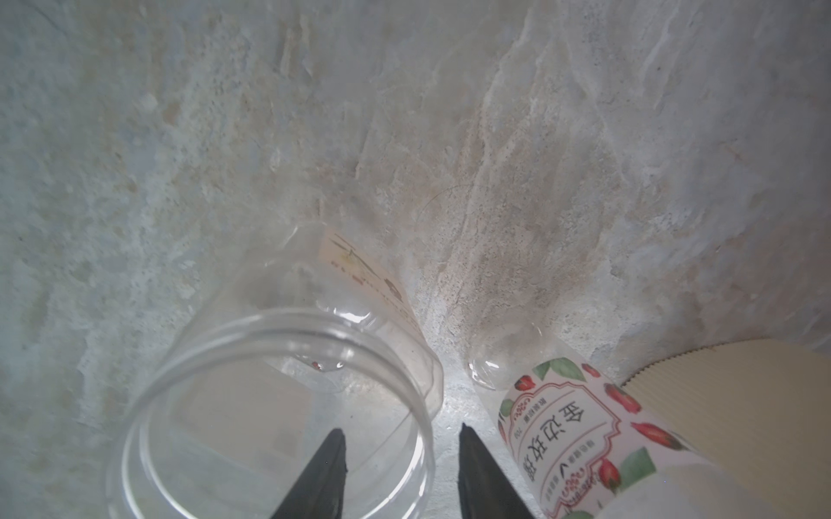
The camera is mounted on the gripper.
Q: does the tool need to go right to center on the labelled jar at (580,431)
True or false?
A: True.
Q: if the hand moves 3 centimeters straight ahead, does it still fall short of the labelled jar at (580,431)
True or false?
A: False.
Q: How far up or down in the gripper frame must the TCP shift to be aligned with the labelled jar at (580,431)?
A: 2.1 centimeters down.
